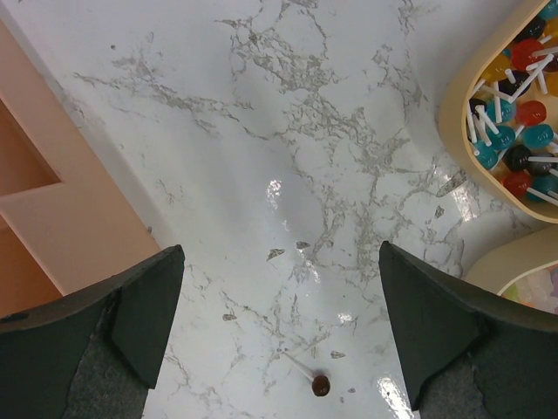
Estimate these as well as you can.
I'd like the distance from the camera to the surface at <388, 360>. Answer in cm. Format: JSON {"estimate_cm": 25.3}
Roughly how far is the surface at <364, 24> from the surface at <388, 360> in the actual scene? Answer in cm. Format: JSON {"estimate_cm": 22.9}
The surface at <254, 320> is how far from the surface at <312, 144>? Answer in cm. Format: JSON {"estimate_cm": 13.5}
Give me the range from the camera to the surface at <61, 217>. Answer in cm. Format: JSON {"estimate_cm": 18.0}
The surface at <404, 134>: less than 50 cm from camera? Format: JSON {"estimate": true}
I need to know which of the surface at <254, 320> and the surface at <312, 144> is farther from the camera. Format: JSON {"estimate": "surface at <254, 320>"}
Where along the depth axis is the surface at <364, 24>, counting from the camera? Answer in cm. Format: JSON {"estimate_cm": 20.0}
